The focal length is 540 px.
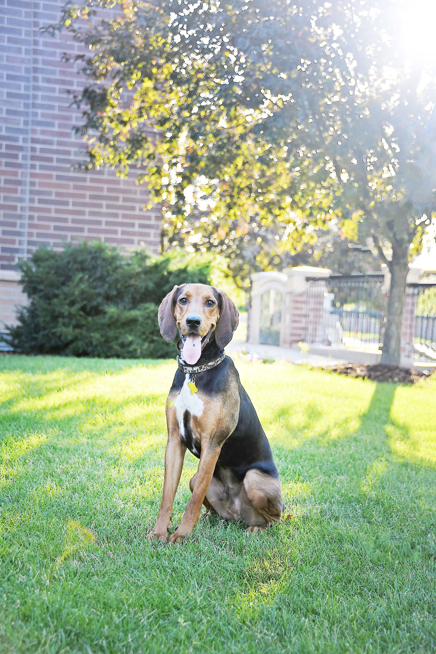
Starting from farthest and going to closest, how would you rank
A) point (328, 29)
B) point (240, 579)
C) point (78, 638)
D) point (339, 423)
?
point (328, 29), point (339, 423), point (240, 579), point (78, 638)

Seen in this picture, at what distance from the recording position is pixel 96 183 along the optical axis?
10508 mm

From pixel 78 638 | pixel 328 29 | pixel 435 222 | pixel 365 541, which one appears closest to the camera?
pixel 78 638

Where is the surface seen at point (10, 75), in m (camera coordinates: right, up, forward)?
(-3.97, 4.80, 10.28)

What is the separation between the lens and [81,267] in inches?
365

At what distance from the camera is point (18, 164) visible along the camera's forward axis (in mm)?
10375

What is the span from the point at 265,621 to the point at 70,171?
9738 millimetres

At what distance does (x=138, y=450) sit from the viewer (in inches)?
173

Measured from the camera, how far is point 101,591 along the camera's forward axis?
2.29 m

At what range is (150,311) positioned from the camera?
8938 millimetres

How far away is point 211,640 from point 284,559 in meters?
0.81

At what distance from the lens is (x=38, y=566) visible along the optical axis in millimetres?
2477

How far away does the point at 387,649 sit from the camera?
207cm

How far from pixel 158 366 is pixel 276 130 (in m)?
3.67

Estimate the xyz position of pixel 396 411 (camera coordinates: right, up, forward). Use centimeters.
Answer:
(232, -109, 699)

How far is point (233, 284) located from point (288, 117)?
463 inches

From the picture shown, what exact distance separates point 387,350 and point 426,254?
24.3 ft

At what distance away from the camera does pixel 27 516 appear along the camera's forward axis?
9.90 feet

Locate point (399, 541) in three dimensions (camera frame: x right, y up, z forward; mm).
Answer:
(1048, -1235, 3100)

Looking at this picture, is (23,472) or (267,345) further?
(267,345)

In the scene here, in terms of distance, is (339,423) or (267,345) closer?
(339,423)

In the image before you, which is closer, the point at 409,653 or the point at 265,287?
the point at 409,653

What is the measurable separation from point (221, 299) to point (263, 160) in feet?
18.2
